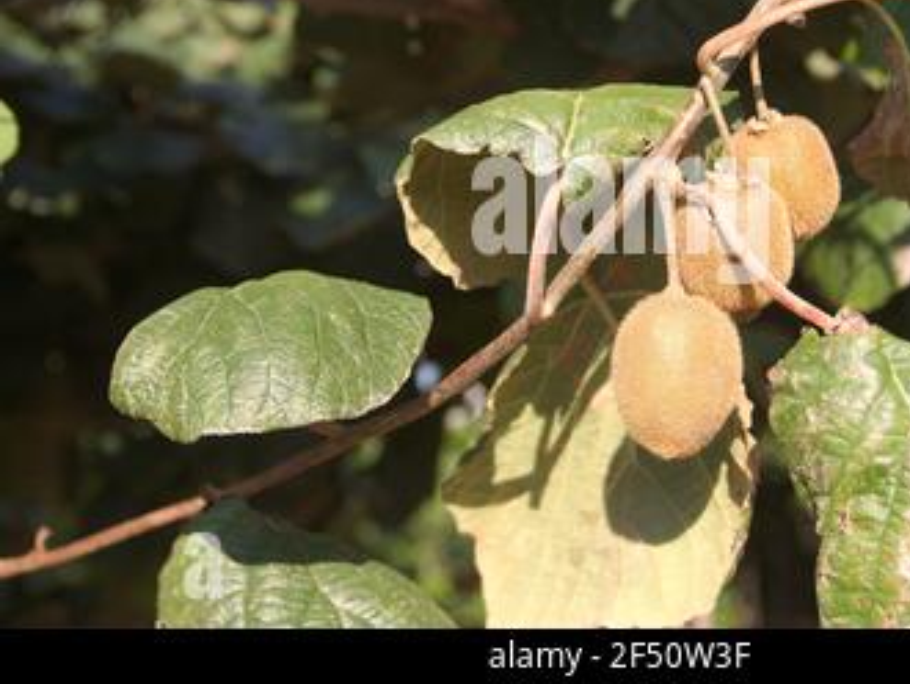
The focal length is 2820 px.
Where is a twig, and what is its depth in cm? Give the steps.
Pixel: (762, 266)
Edge pixels: (685, 188), (831, 332)
Size in pixels = sqrt((831 - 685)^2 + (332 - 188)^2) = 205 px
Real size: about 7.3 cm
Depth = focal length * real size / size in pixels = 2820 * 7.3 / 205 = 100.4 cm
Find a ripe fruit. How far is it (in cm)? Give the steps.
Pixel: (676, 373)
Edge pixels: (671, 456), (679, 290)
Size in pixels = sqrt((679 - 671)^2 + (456 - 290)^2) = 166 px
Real size: about 5.9 cm
Depth = focal length * real size / size in pixels = 2820 * 5.9 / 166 = 100.2 cm
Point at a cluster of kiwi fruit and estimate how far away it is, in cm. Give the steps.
Pixel: (715, 288)
Edge pixels: (641, 445), (803, 117)
Size in pixels = sqrt((803 - 641)^2 + (445 - 117)^2) = 366 px
Real size: about 13.2 cm
Depth = focal length * real size / size in pixels = 2820 * 13.2 / 366 = 101.7 cm
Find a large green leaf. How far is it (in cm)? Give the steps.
Pixel: (594, 492)
Edge pixels: (530, 340), (652, 624)
Size in pixels = sqrt((652 - 530)^2 + (624 - 340)^2) = 309 px
Real size: about 12.6 cm
Depth = focal length * real size / size in pixels = 2820 * 12.6 / 309 = 115.0 cm
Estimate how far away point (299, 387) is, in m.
1.02
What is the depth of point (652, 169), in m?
1.01
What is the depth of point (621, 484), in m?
1.14
